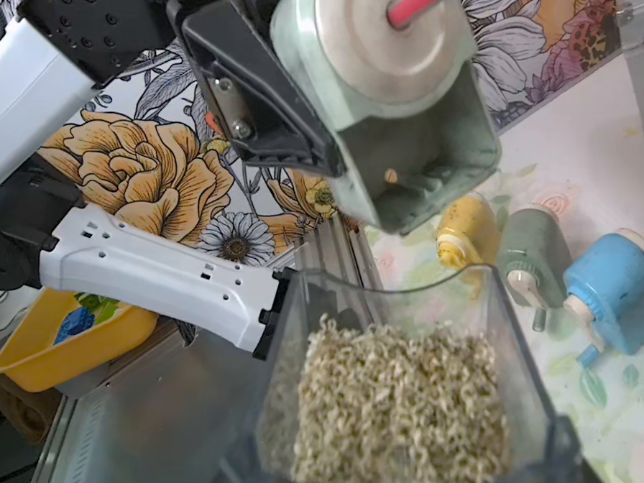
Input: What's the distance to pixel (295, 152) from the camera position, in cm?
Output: 18.4 centimeters
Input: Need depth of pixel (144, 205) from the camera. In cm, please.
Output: 75.9 centimeters
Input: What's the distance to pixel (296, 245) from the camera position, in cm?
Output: 81.7 centimeters
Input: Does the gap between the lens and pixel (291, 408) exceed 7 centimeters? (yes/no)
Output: yes
